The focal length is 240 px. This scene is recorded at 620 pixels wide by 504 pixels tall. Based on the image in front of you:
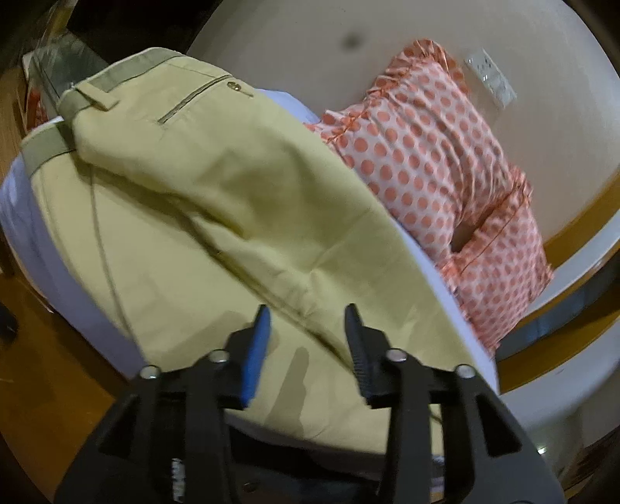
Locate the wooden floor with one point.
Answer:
[50,388]

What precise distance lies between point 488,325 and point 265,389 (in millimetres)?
721

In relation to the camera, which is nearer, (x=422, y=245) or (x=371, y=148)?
(x=371, y=148)

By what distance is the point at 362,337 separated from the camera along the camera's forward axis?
0.301 ft

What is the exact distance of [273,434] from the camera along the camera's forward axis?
0.111 meters

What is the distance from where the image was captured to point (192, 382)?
0.062 m

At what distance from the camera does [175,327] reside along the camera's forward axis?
10.5cm

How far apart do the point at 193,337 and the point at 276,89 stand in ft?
2.137

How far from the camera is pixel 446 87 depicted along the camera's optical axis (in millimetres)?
380

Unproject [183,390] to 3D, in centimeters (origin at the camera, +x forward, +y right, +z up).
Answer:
(6.1, -4.1, -4.5)

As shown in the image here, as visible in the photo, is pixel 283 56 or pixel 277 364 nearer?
pixel 277 364

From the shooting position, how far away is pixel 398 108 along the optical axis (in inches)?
15.98

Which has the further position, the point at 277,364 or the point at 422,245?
the point at 422,245

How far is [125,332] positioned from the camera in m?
0.087

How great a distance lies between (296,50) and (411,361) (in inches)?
27.59

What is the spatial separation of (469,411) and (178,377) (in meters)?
0.096

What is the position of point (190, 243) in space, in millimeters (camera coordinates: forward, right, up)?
(137, -74, 7)

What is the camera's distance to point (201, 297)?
4.88 inches
